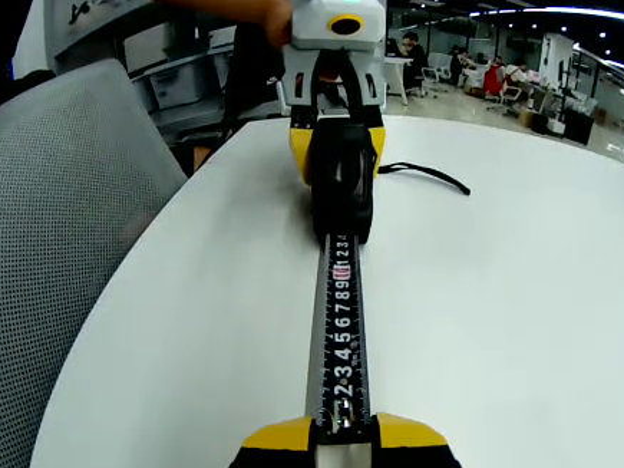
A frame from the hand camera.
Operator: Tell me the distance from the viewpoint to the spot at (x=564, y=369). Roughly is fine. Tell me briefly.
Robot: The spot at (x=564, y=369) sits about 121 mm away.
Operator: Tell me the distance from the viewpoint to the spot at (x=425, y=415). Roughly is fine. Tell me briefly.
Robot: The spot at (x=425, y=415) sits about 119 mm away.
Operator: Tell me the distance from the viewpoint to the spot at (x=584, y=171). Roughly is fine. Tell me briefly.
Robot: The spot at (x=584, y=171) sits about 379 mm away.
